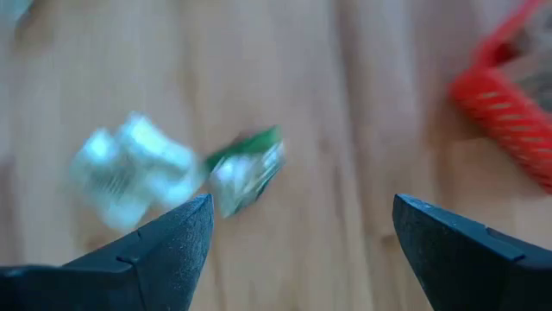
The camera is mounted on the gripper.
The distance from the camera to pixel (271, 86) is 17.3 cm.
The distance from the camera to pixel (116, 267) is 5.6 cm.
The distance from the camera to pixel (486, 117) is 14.7 cm.
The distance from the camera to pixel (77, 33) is 18.3 cm.
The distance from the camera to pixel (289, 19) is 17.3 cm.
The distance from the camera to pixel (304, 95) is 17.1 cm.
